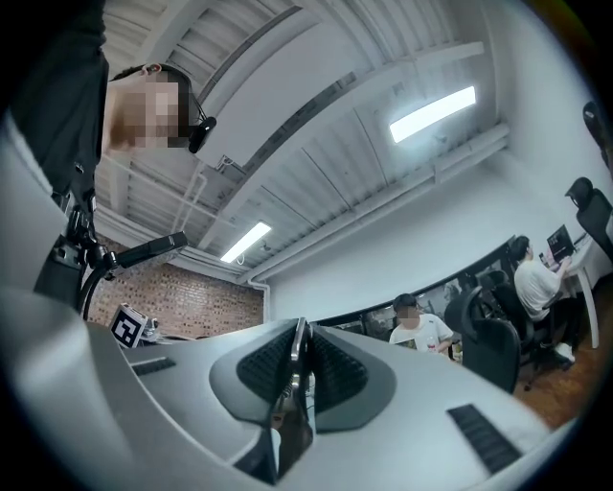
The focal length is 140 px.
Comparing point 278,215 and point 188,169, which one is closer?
point 188,169

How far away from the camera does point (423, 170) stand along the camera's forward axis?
4.278 feet

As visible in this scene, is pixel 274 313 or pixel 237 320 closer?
pixel 237 320

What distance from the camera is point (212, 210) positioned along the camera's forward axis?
1.838 meters

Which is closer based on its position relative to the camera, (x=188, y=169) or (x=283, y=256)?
(x=188, y=169)

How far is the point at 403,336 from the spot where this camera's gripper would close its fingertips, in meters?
1.295

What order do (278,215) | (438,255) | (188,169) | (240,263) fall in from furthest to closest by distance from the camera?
(240,263), (278,215), (438,255), (188,169)

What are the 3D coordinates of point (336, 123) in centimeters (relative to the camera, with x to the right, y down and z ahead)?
(30.0, -123.8, 122.4)

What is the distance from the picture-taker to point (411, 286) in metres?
1.584

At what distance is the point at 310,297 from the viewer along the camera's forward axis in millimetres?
2432

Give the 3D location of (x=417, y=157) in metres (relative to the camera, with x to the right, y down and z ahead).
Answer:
(1.544, -1.205, 1.571)

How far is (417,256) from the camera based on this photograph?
1.651 m

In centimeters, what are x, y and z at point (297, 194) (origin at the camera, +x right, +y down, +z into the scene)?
(-14.0, -67.7, 193.1)

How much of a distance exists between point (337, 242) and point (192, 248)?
7.917 feet

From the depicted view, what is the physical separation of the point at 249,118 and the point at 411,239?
2.292 metres

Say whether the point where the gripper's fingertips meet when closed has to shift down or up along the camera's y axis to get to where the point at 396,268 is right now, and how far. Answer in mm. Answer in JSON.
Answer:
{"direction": "down", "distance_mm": 286}

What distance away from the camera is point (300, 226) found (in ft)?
8.220

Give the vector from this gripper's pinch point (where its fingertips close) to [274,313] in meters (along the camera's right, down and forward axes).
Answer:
(-0.684, 1.404, 2.693)

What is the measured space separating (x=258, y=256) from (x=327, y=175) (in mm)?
2107

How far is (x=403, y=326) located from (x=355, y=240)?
5.056ft

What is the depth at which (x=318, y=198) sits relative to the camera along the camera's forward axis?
204.1 cm

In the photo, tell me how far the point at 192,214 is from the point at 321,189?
194.2cm

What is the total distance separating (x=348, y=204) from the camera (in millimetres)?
2218

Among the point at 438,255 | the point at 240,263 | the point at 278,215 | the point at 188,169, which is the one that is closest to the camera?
the point at 188,169

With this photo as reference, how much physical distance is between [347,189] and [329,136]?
805mm

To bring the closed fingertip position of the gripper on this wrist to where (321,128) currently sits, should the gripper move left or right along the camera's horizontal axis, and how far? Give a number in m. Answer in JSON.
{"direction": "right", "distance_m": 0.124}

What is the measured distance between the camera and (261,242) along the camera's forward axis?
2.577 metres
